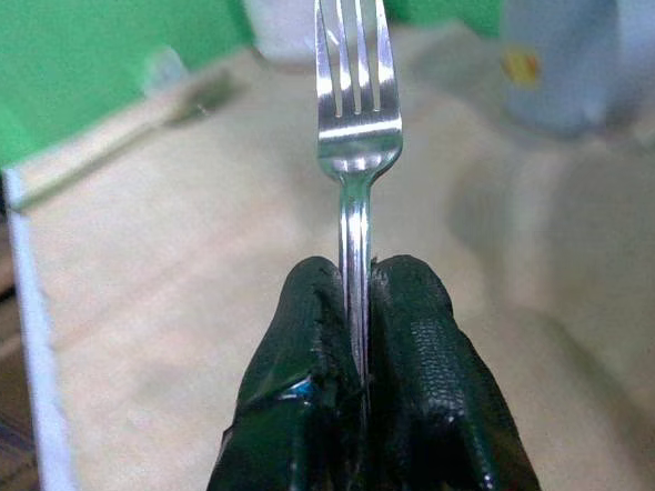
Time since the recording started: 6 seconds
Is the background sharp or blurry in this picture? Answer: Blurry
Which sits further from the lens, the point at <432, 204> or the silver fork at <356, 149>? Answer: The point at <432, 204>
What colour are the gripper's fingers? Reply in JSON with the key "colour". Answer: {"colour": "black"}
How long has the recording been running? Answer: 6 seconds
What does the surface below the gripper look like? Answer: A flat, light tan surface
